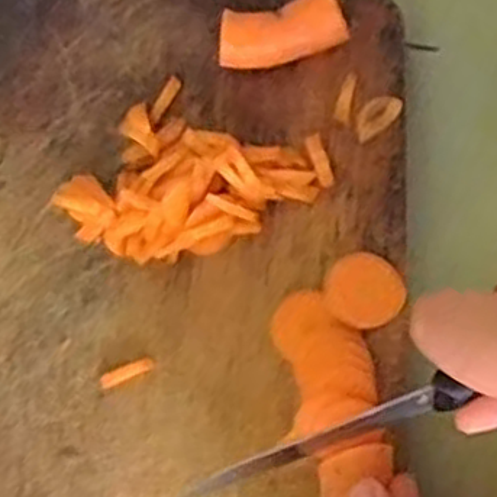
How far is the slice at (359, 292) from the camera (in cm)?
26.2
